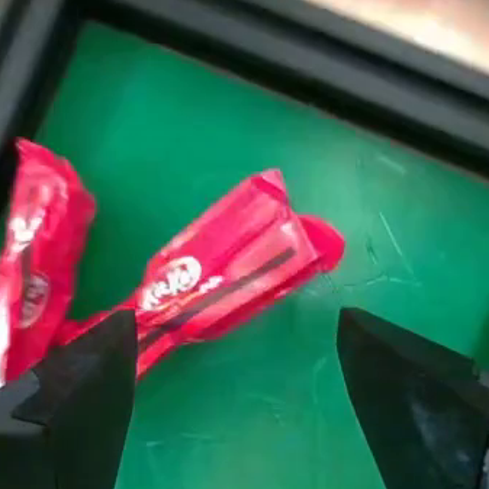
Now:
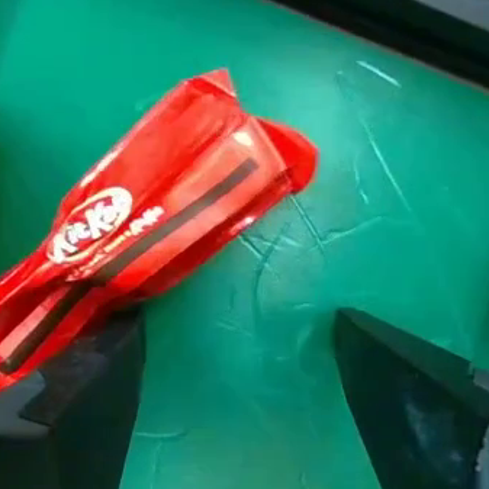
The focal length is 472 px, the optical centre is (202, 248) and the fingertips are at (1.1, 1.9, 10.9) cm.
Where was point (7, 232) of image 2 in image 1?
[105, 278]
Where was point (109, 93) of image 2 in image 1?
[185, 173]
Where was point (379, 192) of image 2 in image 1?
[386, 256]
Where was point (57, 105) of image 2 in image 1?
[146, 183]
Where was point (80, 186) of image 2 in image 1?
[163, 253]
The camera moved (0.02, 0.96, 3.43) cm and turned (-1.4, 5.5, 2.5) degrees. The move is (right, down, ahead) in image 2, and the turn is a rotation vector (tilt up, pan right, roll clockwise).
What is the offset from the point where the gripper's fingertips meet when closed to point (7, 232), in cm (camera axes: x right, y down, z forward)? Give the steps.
Match in image 1: (105, 278)
Lens distortion: small
With the camera's turn undone = (105, 278) rotated by (1.4, -5.5, -2.5) degrees = (58, 272)
Parallax in x = 58 - 7 = 51 px
Pixels from centre = 58 - 202 = -144 px
Depth = (focal length × move right - pixels from centre × move ahead) / parallax = (472 × 0.02 - (-144) × 3.43) / 51 = (9.44 - (-493.92)) / 51 = 503.36 / 51 = 9.9 cm
Right of the camera = (x - centre x) × depth / focal length = (7 - 202) × 9.9 / 472 = -4.1 cm
Down from the camera = (y - centre y) × depth / focal length = (232 - 248) × 9.9 / 472 = -0.3 cm
From the fingertips = (right, down, depth) - fingertips = (-4.1, -0.3, 9.9) - (1.1, 1.9, 10.9) = (-5.2, -2.2, -1.0) cm
Would closing now pinch that exact spot? no
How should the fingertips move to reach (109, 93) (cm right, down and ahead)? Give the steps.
Match in image 1: (185, 173)
Lens distortion: small
With the camera's turn undone = (185, 173) rotated by (1.4, -5.5, -2.5) degrees = (136, 162)
Parallax in y = 162 - 93 = 69 px
Pixels from centre = 162 - 248 = -86 px
Depth = (focal length × move down - pixels from centre × move ahead) / parallax = (472 × 0.96 - (-86) × 3.43) / 69 = (453.12 - (-294.98)) / 69 = 748.1 / 69 = 10.8 cm
Right of the camera = (x - centre x) × depth / focal length = (109 - 202) × 10.8 / 472 = -2.1 cm
Down from the camera = (y - centre y) × depth / focal length = (93 - 248) × 10.8 / 472 = -3.5 cm
From the fingertips = (right, down, depth) - fingertips = (-2.1, -3.5, 10.8) - (1.1, 1.9, 10.9) = (-3.2, -5.4, -0.1) cm
Would closing now pinch that exact spot? no
